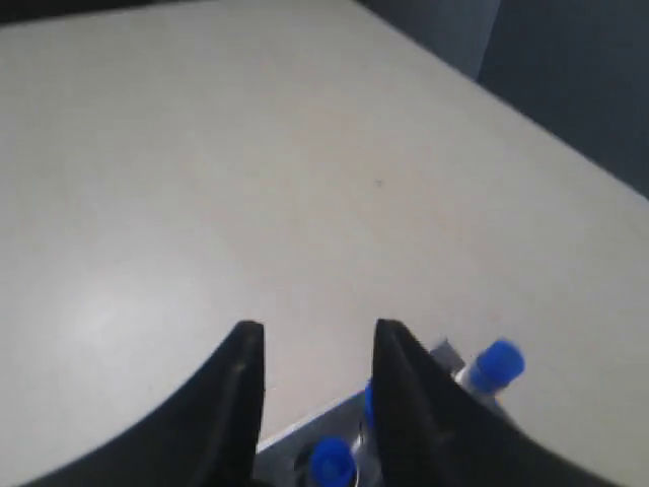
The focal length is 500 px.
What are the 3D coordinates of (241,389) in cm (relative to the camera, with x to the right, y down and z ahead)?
(-1.4, 3.0, 8.9)

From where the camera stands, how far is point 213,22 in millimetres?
621

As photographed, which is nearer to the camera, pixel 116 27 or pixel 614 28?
pixel 116 27

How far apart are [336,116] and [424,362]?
0.414m

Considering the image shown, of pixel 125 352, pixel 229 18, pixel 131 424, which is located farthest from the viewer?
pixel 229 18

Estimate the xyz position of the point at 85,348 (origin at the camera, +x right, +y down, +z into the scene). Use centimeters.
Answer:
(-13.5, 7.1, 28.6)

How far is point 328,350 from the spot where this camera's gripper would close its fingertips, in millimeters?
182

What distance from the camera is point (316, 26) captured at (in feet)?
2.104

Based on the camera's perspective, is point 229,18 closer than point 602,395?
No

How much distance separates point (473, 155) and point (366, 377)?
0.253 meters

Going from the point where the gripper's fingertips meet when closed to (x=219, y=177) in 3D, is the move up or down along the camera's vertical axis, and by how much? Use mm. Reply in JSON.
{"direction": "up", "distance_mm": 69}

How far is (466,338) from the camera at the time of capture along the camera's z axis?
0.312 meters

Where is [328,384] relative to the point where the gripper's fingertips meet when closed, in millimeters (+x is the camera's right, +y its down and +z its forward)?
(3, 59, 162)

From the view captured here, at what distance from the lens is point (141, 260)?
0.336 metres

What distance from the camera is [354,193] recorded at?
405 millimetres

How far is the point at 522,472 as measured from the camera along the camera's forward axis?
6.3 cm

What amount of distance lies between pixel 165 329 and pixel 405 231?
183 mm

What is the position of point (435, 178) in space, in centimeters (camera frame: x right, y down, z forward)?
(9.6, -3.8, 42.9)

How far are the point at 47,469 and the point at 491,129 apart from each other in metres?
0.443

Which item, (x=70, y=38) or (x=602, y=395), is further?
(x=70, y=38)

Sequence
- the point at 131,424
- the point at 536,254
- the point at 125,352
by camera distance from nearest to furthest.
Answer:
the point at 131,424
the point at 125,352
the point at 536,254

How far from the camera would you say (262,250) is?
1.155 ft

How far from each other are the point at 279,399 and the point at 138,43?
45.3 centimetres

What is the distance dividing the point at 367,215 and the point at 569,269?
0.150 metres

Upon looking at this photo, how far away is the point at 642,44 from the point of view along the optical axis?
0.683 metres

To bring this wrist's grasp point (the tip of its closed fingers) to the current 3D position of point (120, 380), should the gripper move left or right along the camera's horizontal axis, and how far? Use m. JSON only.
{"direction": "left", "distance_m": 0.110}

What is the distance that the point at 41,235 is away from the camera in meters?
0.344
